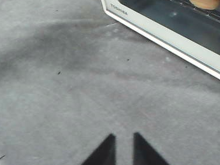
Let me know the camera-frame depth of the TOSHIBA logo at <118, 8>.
18.3 inches.

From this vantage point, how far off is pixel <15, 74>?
19.0 inches.

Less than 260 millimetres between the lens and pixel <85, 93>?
No.

